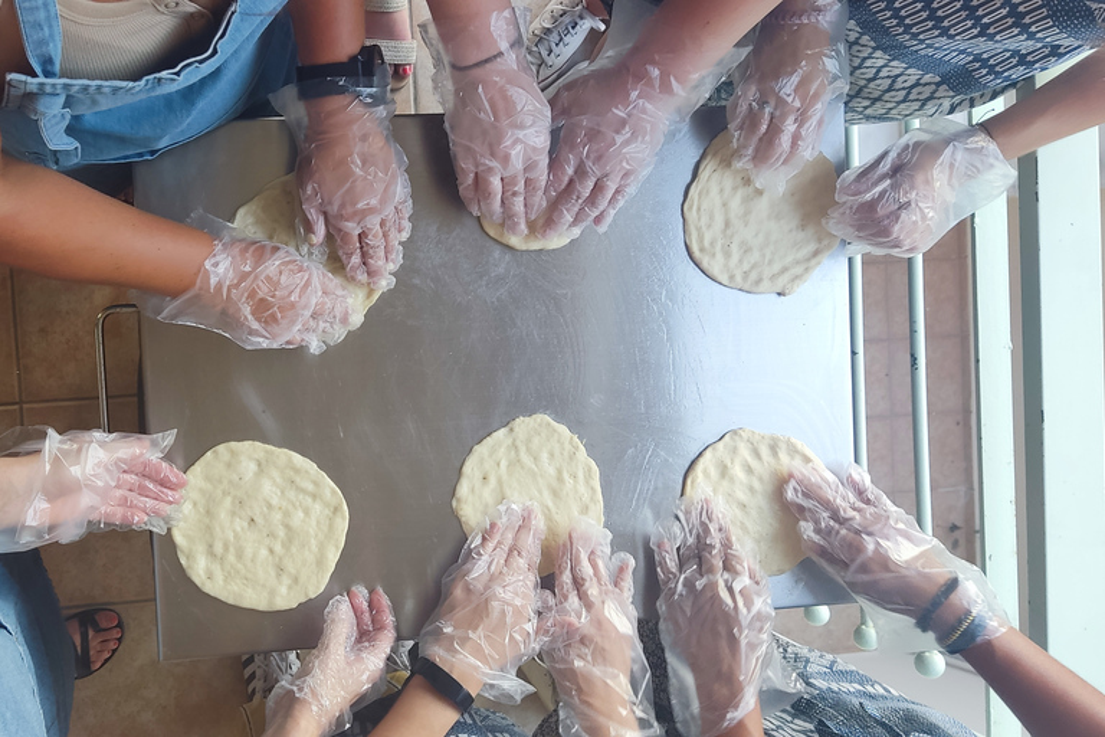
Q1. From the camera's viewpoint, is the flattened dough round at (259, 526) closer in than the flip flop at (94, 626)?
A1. yes

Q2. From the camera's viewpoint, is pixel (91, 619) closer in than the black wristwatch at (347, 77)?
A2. no

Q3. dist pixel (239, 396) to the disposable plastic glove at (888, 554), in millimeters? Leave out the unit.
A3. 629

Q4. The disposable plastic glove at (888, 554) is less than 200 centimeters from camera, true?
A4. yes

